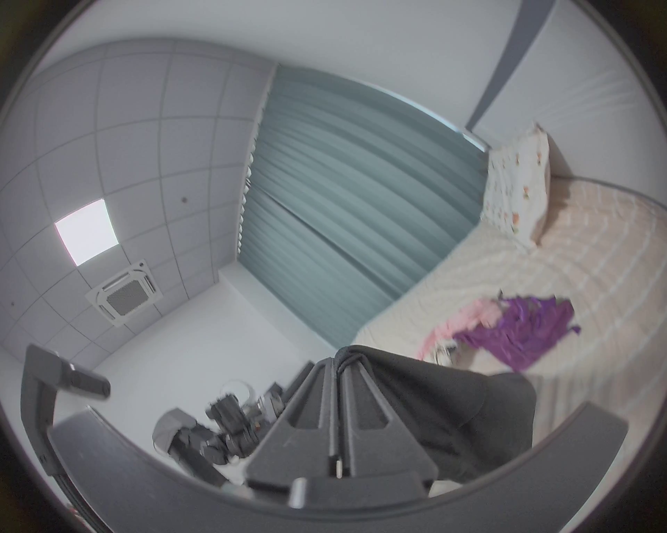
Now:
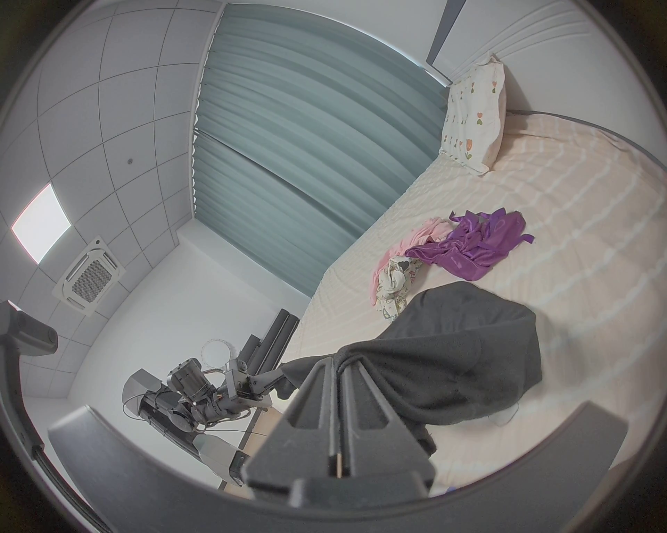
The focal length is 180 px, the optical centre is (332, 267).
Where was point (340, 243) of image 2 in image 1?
[377, 302]
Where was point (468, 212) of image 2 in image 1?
[518, 296]
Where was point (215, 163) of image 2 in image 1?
[263, 214]
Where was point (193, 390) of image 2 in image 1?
moved
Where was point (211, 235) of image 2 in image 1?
[250, 279]
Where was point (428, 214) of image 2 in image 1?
[473, 289]
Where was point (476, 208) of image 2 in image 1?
[524, 289]
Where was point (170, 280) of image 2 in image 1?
[203, 313]
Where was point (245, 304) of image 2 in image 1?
[273, 350]
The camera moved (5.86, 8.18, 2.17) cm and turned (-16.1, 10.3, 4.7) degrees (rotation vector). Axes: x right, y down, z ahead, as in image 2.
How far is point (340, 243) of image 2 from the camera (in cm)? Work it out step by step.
Match in image 1: (377, 302)
Lens distortion: small
Corrected for the turn = (377, 302) rotated by (16.1, -10.3, -4.7) degrees = (344, 248)
Parallax in y = 248 − 243 = 5 px, too small to triangulate
Depth ≈ 220.0 cm
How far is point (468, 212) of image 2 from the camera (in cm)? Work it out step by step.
Match in image 1: (518, 296)
Lens distortion: too large to triangulate
Depth ≈ 40.3 cm
